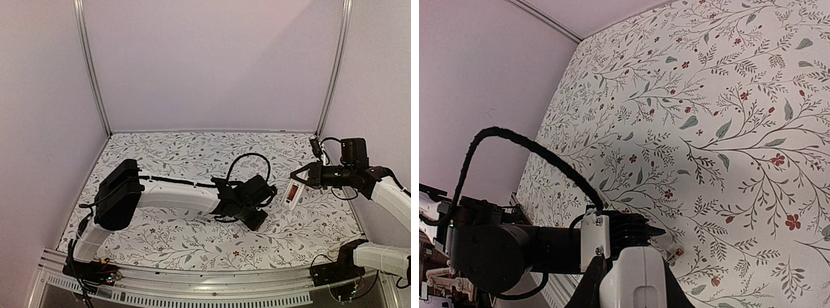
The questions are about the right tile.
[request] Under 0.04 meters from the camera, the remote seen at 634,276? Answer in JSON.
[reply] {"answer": false}
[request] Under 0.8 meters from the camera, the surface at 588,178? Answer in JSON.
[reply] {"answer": true}
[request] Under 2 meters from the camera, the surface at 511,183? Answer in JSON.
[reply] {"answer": true}
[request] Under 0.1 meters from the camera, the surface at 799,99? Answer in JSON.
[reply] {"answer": false}
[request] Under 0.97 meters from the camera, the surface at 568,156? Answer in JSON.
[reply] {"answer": true}
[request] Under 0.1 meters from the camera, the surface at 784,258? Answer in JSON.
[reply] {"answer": false}
